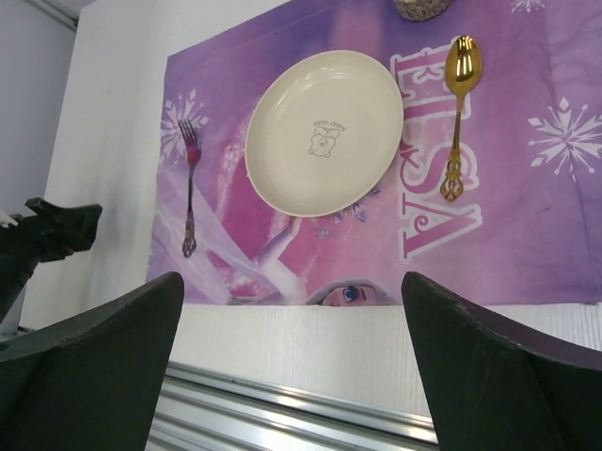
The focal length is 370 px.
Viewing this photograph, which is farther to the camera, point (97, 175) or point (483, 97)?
point (97, 175)

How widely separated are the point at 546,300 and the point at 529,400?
28.0cm

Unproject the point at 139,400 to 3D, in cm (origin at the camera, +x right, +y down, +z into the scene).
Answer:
(-4.8, 5.1, 10.9)

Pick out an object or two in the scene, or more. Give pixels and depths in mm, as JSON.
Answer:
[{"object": "plate", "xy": [324, 132], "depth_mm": 436}]

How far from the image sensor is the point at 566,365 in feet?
0.201

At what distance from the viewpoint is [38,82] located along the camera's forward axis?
0.803m

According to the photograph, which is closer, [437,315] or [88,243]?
[437,315]

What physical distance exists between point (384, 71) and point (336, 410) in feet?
1.172

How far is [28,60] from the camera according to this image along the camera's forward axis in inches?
31.01

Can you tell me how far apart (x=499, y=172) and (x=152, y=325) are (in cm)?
32.8

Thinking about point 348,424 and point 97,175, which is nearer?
point 348,424

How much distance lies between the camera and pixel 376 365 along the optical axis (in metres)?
0.362

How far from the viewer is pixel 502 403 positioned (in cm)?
7.9

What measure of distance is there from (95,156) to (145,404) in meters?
0.686

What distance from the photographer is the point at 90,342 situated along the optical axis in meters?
0.083

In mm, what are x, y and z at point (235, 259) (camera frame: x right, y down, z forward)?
(-83, 40, 471)

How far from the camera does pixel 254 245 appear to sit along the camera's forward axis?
18.11 inches

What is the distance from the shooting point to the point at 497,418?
0.081 meters
